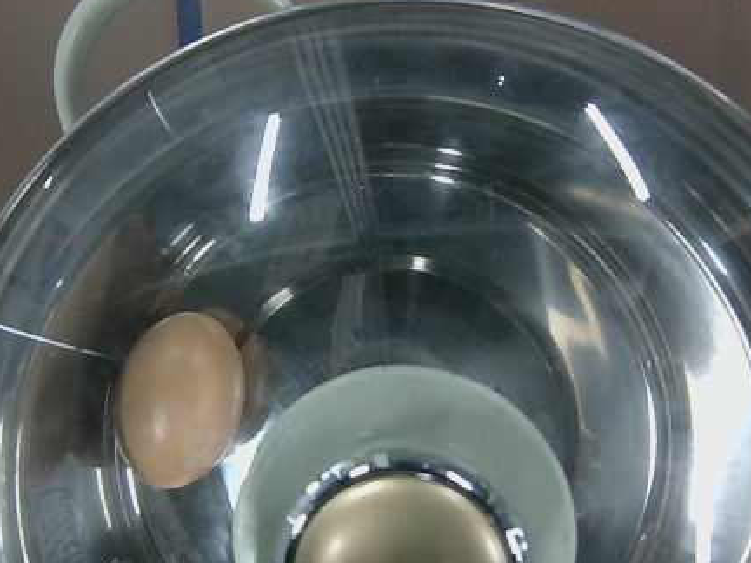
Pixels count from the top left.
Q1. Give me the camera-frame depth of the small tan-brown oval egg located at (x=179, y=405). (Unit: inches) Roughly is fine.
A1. Approximately 10 in

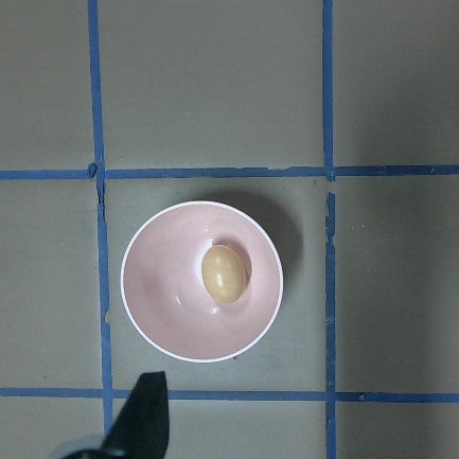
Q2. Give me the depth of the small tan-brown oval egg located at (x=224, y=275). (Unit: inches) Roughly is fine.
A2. Approximately 19 in

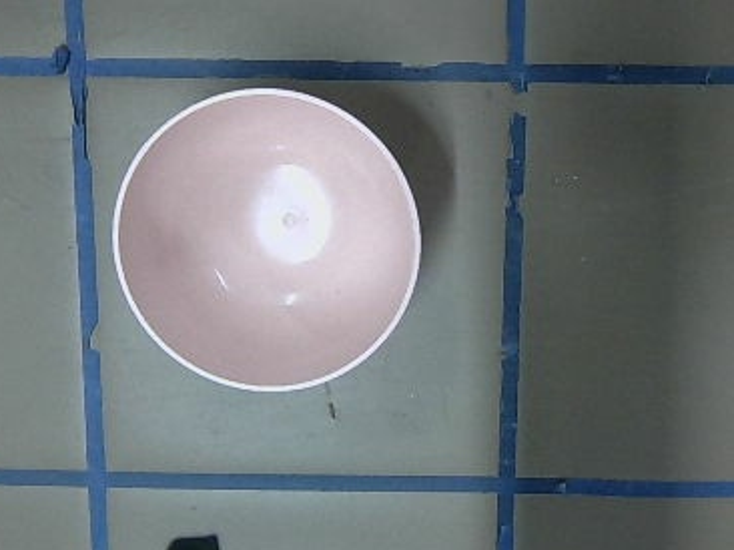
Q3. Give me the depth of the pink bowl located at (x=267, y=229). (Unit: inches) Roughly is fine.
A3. Approximately 20 in

